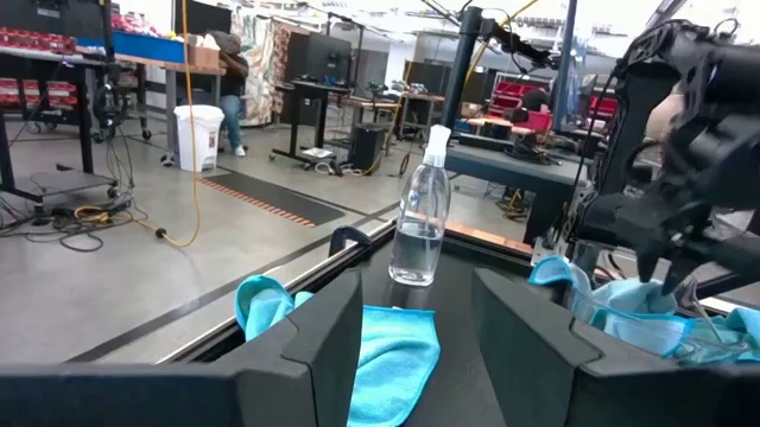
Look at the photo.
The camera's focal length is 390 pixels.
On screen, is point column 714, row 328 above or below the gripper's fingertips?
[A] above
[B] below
[B] below
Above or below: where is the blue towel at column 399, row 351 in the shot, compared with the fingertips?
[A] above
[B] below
[B] below
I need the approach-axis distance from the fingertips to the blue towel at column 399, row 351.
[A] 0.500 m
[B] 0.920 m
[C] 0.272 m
[C] 0.272 m
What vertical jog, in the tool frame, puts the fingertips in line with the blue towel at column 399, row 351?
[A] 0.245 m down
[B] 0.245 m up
[A] 0.245 m down
